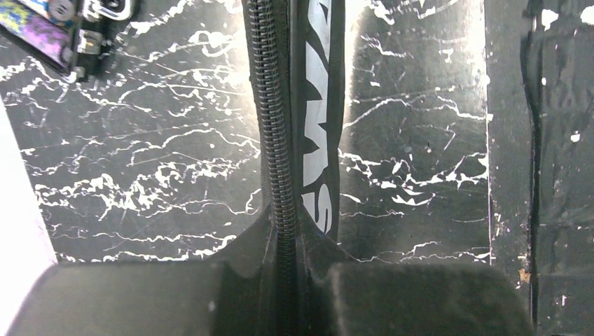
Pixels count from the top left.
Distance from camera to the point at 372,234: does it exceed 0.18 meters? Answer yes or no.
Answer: yes
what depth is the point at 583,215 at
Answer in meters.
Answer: The point at 583,215 sits about 0.254 meters away.
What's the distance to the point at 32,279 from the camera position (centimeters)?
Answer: It's 54.1 centimeters away.
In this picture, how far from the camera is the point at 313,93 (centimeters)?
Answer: The depth is 14.9 centimeters.
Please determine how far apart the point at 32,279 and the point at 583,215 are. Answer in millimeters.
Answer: About 785 millimeters, straight-line.
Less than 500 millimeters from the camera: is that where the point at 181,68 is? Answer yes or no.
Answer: yes
